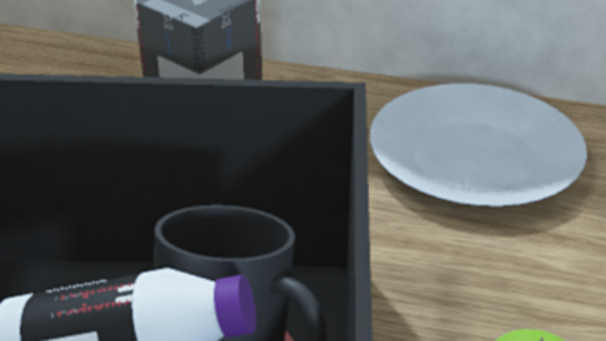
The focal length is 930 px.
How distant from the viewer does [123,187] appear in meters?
0.706

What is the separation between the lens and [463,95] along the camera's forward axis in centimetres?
93.1

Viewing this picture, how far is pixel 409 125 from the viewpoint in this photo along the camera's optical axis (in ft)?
2.954

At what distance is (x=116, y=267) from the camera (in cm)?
74.6

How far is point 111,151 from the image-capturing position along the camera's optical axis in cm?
68.7

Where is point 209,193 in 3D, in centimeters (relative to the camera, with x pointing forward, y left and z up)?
(70.6, 7.1, -1.8)

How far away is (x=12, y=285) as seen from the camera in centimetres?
72.9

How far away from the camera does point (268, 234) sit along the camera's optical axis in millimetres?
557

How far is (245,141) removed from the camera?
2.221 ft

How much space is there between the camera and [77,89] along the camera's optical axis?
25.87 inches
